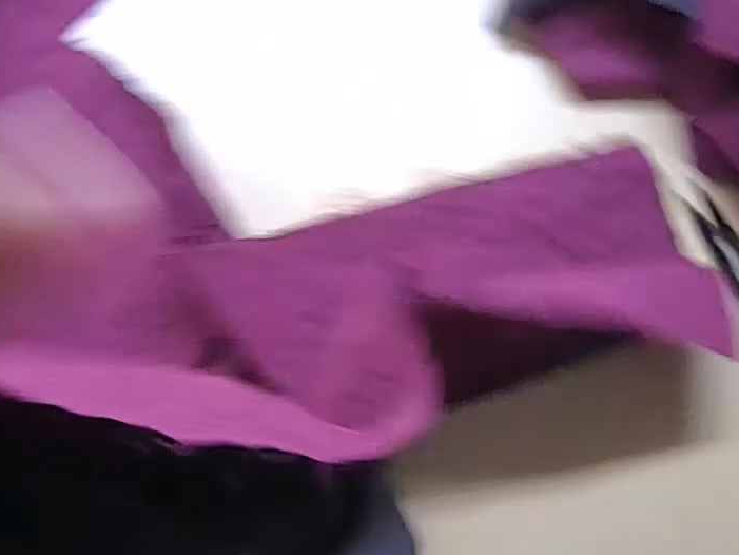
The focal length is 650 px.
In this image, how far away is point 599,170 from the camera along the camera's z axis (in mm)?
305

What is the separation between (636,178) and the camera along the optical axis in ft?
1.01

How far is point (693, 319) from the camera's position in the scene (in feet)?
0.85

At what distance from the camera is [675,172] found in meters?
0.32

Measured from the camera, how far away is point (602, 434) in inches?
11.03

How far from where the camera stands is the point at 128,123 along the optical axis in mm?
256

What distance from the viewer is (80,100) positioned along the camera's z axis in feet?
0.83

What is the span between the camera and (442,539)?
10.29 inches

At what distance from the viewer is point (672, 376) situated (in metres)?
0.29
